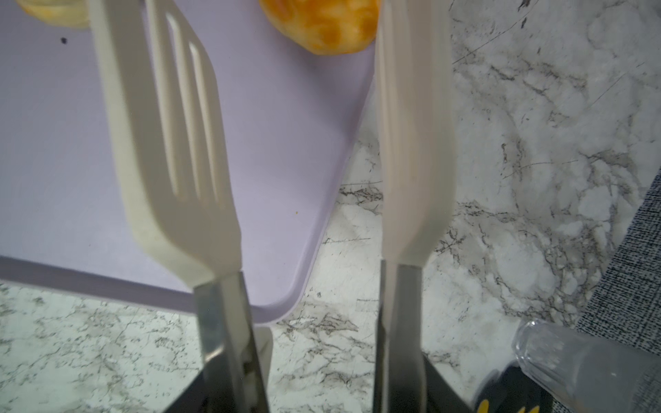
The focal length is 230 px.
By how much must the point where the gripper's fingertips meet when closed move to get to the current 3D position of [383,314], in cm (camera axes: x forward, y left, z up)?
(-3.4, -1.6, 2.2)

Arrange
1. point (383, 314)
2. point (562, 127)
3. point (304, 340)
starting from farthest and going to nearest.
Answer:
1. point (562, 127)
2. point (304, 340)
3. point (383, 314)

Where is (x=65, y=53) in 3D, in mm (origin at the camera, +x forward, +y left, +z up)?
(141, 157, 84)

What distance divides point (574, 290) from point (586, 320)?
0.05 meters

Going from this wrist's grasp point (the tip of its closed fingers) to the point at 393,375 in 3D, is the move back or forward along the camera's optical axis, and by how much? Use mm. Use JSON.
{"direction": "back", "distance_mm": 29}

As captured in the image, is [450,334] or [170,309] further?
[450,334]

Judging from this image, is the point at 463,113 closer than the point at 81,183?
No

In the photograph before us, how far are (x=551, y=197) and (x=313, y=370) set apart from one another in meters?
0.31

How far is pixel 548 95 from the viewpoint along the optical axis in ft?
0.77

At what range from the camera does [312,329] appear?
215mm

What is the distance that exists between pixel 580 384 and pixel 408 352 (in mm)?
307

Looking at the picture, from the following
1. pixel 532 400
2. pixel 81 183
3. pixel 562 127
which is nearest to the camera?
pixel 81 183

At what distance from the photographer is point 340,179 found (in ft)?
0.62

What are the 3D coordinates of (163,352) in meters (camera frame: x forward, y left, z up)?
(0.187, 0.129, -0.115)

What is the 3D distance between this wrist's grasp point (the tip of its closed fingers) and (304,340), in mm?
140

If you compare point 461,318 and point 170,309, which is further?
point 461,318

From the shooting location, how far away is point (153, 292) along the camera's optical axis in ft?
0.57

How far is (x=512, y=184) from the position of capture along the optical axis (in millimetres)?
242

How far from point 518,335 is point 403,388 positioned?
0.32 m

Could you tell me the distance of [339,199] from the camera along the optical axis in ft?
0.66

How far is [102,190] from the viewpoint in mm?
158

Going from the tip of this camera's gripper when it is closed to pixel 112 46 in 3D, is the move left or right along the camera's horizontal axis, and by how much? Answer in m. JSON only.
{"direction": "left", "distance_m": 0.048}

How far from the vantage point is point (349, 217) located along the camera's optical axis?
0.20m

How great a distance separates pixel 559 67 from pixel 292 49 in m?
0.27

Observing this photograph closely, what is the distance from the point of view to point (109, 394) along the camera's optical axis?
183mm

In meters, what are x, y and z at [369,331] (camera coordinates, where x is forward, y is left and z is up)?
(0.230, -0.047, -0.122)

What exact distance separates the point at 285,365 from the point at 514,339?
10.88 inches
